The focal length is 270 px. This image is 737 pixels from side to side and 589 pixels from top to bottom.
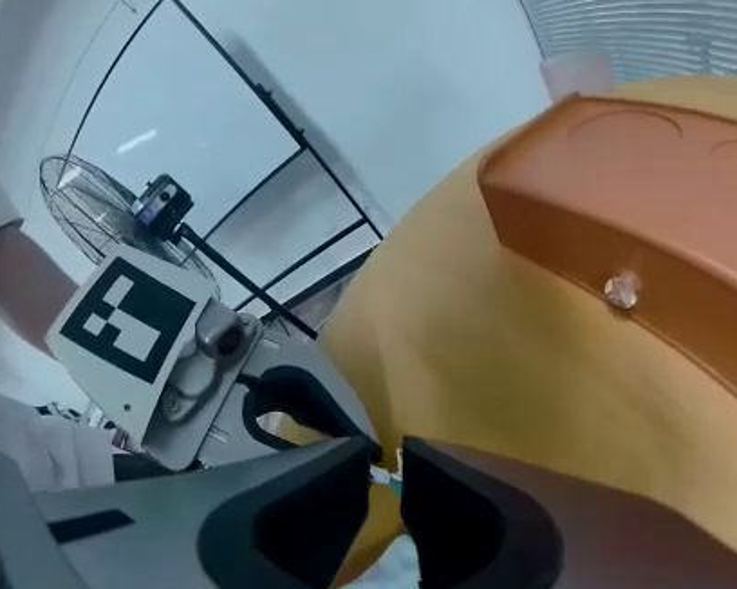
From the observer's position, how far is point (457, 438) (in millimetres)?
150

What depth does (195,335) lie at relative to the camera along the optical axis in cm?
13.2

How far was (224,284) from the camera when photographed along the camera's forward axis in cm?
162.3

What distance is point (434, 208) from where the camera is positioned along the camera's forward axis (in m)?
0.335

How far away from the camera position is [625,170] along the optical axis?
113mm

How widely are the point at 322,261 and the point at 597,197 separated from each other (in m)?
1.709

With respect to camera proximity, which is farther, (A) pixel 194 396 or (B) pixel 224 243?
(B) pixel 224 243

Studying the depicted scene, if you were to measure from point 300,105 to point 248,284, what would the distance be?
0.875m

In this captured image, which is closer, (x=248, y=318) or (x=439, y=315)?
(x=248, y=318)

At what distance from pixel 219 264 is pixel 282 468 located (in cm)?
105.6

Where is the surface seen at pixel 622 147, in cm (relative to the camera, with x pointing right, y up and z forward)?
(16.1, 9.9, 12.3)

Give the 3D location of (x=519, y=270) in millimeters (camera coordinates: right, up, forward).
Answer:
(120, 21, 199)

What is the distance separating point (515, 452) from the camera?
0.408ft

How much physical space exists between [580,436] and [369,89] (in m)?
1.424

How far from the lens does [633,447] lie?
3.45 inches

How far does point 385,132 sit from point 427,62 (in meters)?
0.379

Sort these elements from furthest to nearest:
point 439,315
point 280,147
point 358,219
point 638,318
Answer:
point 358,219 > point 280,147 > point 439,315 > point 638,318

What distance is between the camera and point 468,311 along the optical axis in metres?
0.206

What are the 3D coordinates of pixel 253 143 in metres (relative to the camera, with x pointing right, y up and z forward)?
(-0.521, 0.677, 1.117)

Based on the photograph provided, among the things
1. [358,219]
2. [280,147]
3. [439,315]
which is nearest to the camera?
[439,315]

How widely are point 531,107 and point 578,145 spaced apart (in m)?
1.359

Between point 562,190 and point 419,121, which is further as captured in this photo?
point 419,121

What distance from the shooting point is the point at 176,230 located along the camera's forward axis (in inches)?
33.45
